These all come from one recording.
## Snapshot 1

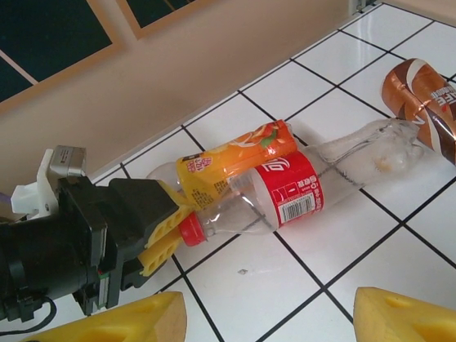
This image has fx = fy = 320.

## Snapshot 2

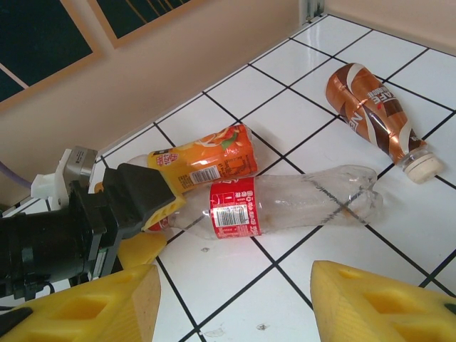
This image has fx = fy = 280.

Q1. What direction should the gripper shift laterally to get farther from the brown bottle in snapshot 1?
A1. left

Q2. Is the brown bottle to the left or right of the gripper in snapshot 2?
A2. right

